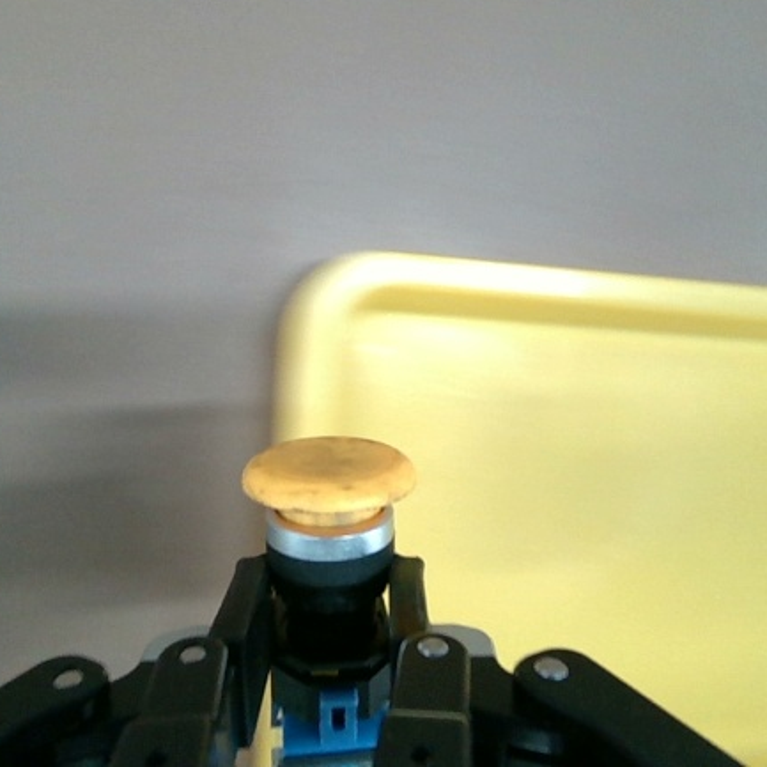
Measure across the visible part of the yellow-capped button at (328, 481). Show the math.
True size ~ 3.7 cm
Opposite edges: (244, 490), (414, 473)
Size in the image = sqrt((414 - 244)**2 + (490 - 473)**2) = 171 px
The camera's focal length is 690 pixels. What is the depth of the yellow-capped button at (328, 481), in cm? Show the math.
Depth = focal length * true size / size in the image = 690 * 3.7 / 171 = 14.9 cm
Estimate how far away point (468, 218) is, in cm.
30.6
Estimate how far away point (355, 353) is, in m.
0.30
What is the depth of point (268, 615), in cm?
14.8
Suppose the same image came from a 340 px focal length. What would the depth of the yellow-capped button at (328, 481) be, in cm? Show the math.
Depth = focal length * true size / size in the image = 340 * 3.7 / 171 = 7.4 cm
